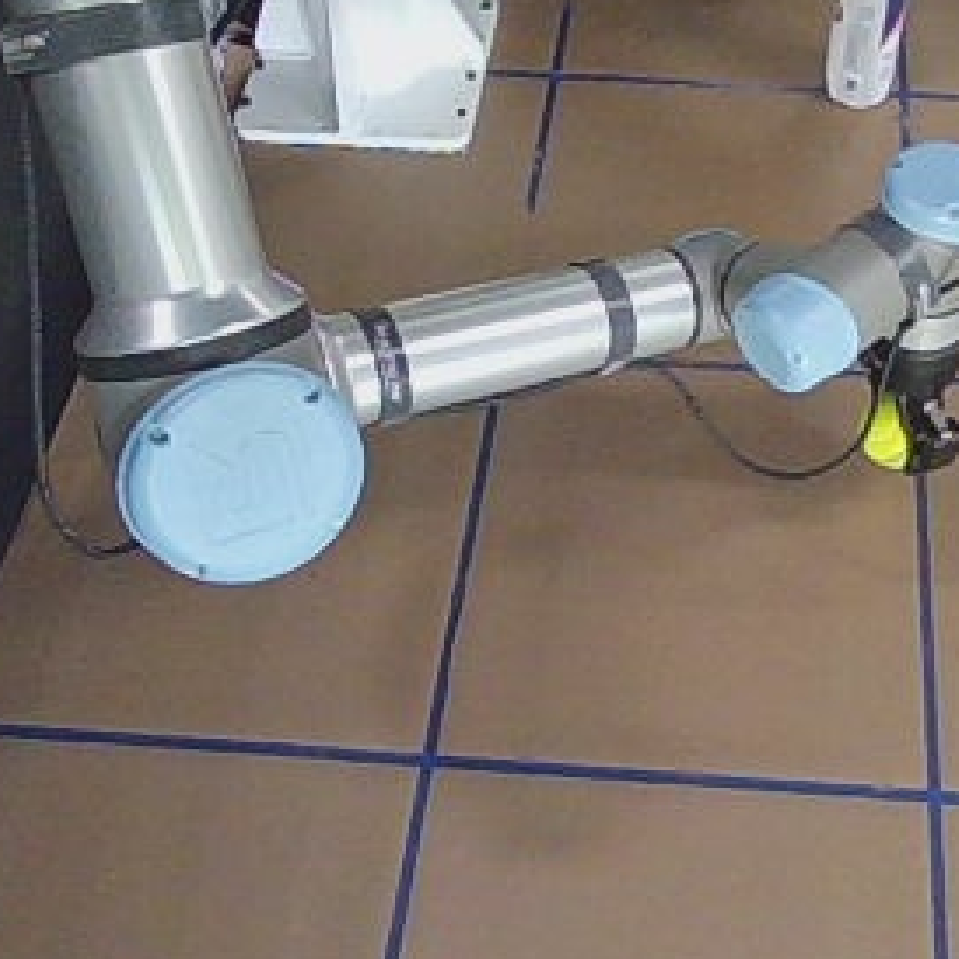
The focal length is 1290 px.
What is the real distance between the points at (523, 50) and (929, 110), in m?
0.473
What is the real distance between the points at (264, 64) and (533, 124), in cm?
31.9
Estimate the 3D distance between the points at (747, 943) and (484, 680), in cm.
29.2
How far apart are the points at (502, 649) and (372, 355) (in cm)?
36.1
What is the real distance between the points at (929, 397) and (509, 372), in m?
0.342
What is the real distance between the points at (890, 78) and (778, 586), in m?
0.615
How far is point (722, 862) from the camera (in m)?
0.980
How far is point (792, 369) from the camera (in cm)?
83.4
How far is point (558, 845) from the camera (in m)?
0.985
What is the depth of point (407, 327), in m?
0.829
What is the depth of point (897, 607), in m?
1.099
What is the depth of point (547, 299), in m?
0.873
